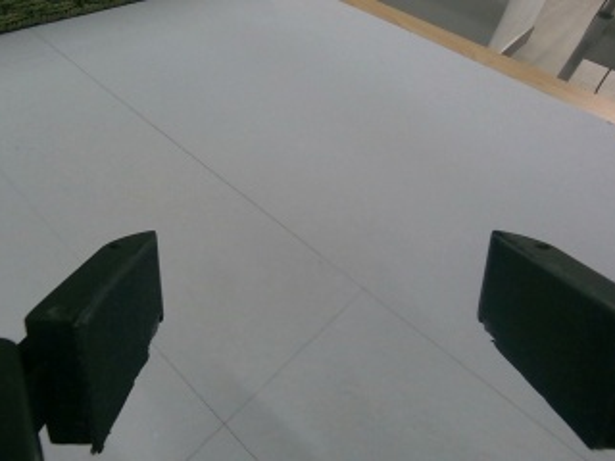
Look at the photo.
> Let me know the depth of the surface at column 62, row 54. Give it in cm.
31.3 centimeters
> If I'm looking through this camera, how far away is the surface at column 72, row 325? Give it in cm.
6.1 centimeters
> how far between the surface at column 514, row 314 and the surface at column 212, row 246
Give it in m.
0.158 meters
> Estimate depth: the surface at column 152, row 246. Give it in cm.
9.0 centimeters
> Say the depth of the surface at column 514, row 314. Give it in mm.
90 millimeters
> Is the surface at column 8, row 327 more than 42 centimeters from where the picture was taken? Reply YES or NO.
NO
